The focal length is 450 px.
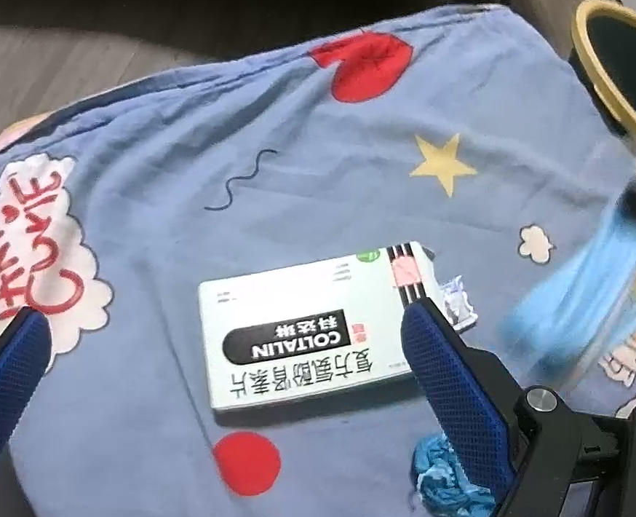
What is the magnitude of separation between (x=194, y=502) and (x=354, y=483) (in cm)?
8.4

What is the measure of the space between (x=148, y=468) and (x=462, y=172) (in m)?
0.278

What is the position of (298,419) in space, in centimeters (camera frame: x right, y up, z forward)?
(-0.7, -8.7, 23.3)

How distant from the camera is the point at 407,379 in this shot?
25.0 cm

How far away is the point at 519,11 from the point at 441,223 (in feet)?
2.590

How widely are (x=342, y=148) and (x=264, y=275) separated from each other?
11.4 centimetres

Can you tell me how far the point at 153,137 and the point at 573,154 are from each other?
0.335m

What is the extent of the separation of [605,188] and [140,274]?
0.364 meters

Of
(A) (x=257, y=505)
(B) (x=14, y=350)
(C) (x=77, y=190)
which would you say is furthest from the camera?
(C) (x=77, y=190)

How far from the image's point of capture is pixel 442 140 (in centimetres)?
31.8

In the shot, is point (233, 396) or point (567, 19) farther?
point (567, 19)

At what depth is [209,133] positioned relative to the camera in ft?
0.933

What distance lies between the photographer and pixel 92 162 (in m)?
0.257

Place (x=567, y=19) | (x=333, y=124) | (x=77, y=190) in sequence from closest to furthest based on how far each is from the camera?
(x=77, y=190) < (x=333, y=124) < (x=567, y=19)

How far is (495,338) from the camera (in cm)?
26.7

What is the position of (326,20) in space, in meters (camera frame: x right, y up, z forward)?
(0.027, 0.396, 0.683)

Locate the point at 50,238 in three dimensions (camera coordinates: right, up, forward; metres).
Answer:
(-0.157, 0.008, 0.232)

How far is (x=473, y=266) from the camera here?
285mm

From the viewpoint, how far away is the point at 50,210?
9.64 inches

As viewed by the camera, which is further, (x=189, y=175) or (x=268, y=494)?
(x=189, y=175)

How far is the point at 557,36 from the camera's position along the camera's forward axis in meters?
0.782

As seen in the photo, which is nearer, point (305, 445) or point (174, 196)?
point (305, 445)

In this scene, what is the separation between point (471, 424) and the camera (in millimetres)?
84
